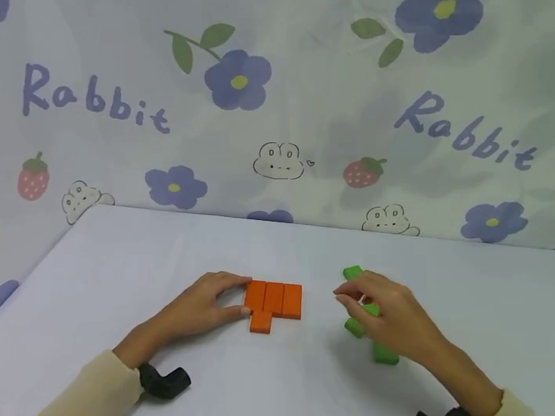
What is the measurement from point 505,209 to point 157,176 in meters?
0.663

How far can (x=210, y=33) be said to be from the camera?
0.507 meters

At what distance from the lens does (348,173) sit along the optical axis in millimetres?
662

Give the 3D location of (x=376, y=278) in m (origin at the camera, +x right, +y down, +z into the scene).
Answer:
(0.122, 0.097, 0.453)

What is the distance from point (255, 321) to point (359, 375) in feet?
0.526

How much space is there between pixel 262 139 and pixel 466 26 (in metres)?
0.356

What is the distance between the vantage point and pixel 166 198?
2.403 feet

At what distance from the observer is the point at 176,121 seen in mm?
609

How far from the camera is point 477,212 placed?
69.0 centimetres

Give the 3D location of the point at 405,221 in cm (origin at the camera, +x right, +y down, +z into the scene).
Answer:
(25.7, 2.9, 72.4)

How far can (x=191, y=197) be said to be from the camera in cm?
72.9

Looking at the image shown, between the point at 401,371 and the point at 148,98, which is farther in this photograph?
the point at 148,98

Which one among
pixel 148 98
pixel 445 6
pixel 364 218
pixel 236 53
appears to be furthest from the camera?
pixel 364 218

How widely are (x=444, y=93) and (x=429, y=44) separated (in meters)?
0.088

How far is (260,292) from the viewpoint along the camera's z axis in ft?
1.913

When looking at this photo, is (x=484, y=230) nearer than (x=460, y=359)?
No

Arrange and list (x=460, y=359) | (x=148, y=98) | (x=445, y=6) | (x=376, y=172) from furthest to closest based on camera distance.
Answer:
(x=376, y=172), (x=148, y=98), (x=445, y=6), (x=460, y=359)

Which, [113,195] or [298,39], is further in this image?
[113,195]

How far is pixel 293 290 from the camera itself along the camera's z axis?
593 mm

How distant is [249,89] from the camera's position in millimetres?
564

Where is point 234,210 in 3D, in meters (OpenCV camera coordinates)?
(-0.088, 0.004, 0.748)

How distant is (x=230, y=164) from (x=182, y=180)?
0.340 feet

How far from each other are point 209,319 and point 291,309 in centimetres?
13.1
